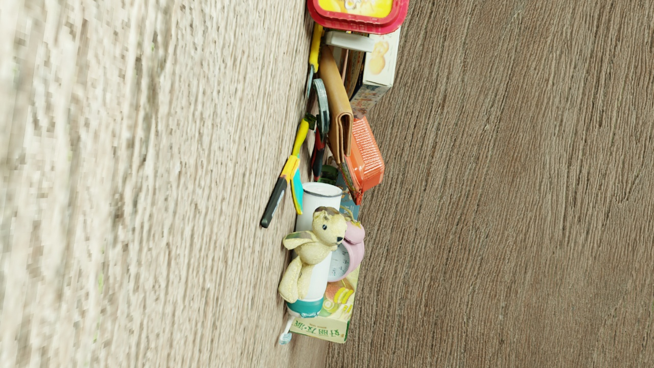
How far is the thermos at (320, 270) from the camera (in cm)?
76.7
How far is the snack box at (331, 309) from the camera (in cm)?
97.4
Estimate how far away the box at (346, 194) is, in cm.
107.6
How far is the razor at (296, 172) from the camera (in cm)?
61.1
